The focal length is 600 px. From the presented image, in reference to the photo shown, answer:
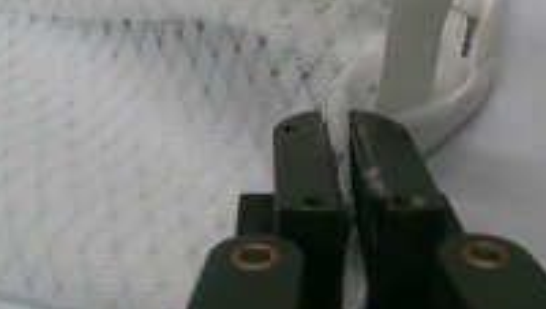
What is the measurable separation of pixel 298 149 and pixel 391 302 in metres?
0.027

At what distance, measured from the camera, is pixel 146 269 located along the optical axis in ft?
0.415

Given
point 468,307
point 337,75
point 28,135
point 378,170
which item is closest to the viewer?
point 468,307

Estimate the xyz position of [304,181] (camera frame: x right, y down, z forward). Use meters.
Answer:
(0.004, 0.004, 0.082)

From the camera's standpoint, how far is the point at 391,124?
0.099 m

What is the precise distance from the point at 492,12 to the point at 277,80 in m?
0.056

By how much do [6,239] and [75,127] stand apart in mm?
32

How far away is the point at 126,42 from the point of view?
161mm

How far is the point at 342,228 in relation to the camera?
77mm

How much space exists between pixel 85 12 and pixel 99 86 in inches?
0.98

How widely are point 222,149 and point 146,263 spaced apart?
3.0 cm

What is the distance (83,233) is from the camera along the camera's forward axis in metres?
0.137

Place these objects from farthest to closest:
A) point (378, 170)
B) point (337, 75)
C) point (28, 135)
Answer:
point (28, 135)
point (337, 75)
point (378, 170)

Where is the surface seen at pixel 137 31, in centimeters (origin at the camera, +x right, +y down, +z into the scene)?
(-3.6, -3.3, 15.9)

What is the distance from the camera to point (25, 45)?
0.562 feet

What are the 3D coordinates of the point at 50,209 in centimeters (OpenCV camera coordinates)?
(-5.2, 1.3, 14.3)

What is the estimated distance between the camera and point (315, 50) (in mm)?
133

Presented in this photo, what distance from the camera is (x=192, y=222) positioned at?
0.130m

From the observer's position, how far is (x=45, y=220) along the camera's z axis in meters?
0.142

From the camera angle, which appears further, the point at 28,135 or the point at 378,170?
the point at 28,135

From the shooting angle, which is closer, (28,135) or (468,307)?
(468,307)

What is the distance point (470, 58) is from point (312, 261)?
74 mm
